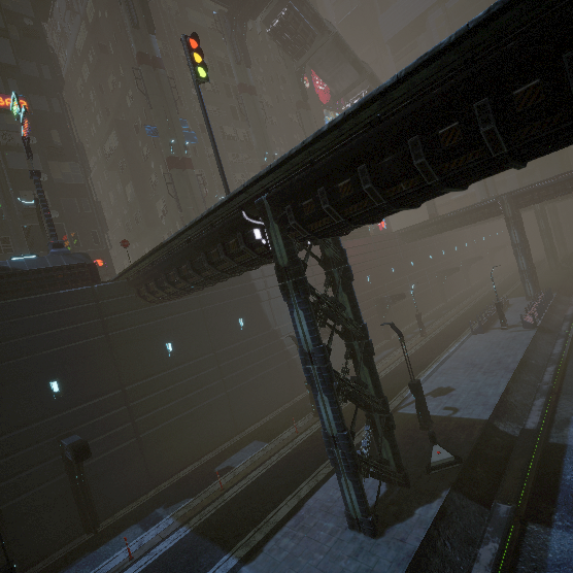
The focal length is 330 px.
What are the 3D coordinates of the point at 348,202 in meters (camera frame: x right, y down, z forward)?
(1.67, -2.23, 8.76)

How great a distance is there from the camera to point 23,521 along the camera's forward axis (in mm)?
15190

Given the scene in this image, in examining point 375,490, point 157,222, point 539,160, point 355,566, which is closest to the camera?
point 355,566

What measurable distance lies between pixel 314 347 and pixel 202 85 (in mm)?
41958

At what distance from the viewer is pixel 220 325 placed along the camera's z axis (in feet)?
77.8

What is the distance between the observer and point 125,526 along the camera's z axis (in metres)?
16.0

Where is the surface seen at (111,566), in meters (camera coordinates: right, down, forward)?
(-7.04, 11.33, 13.46)

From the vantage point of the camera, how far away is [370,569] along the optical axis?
9.71 metres

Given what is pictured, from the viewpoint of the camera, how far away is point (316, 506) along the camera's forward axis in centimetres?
1318

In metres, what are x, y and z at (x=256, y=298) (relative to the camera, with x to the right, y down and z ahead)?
(-2.35, 0.96, 26.03)

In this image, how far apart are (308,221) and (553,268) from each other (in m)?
58.7

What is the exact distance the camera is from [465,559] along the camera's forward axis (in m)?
10.0

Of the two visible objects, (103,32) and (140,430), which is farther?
(103,32)

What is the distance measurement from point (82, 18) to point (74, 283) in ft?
131

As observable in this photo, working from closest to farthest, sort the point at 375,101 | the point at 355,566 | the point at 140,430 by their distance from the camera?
the point at 375,101
the point at 355,566
the point at 140,430

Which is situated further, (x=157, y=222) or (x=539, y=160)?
(x=539, y=160)

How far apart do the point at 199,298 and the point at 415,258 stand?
113 ft

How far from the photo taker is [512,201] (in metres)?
35.4

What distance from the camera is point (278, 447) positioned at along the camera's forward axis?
1909 cm

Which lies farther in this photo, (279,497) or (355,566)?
(279,497)

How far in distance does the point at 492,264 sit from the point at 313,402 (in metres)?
65.6

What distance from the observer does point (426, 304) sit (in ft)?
151

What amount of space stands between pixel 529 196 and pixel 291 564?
38.5 m
